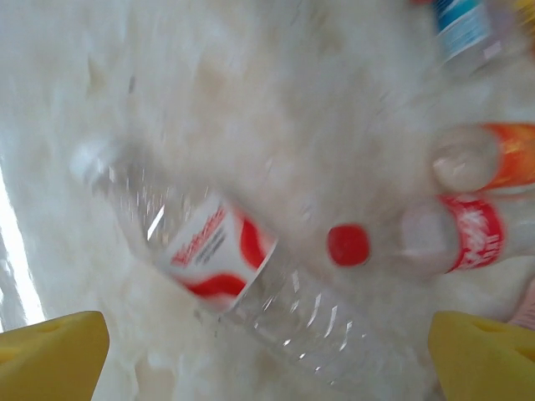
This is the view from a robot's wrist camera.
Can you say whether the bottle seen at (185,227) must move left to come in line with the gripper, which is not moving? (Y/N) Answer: N
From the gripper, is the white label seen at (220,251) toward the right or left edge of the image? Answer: left
